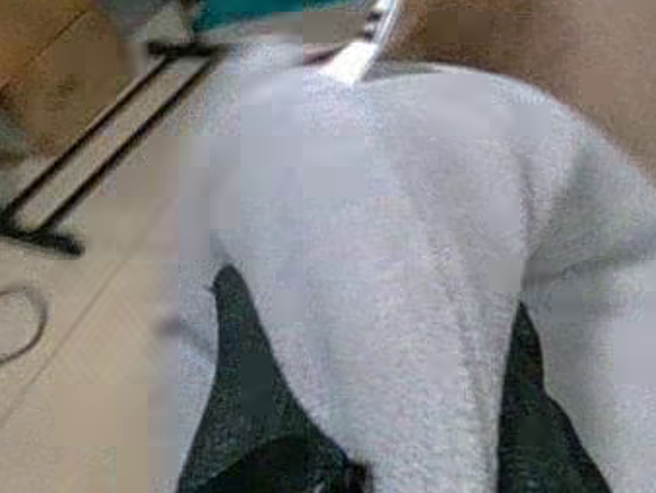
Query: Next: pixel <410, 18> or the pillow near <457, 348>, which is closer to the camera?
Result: The pillow near <457, 348>.
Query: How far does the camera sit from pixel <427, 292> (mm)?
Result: 61 millimeters.
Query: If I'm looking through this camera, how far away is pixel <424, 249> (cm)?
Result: 6.3 centimeters.
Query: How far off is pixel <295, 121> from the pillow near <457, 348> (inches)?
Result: 1.2 inches.
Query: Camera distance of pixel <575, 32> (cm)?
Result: 50.1 centimeters.
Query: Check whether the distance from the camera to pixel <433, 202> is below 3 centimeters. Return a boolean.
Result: False
